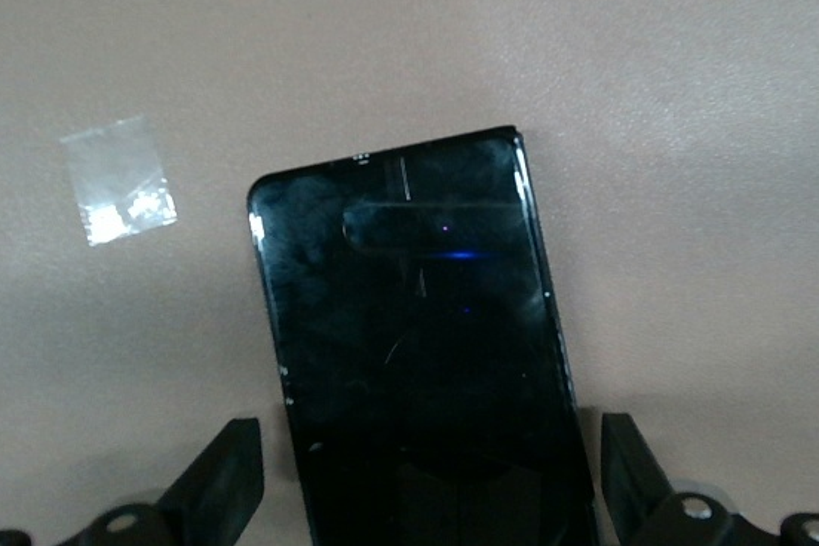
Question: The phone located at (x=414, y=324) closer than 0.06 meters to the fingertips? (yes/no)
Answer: yes

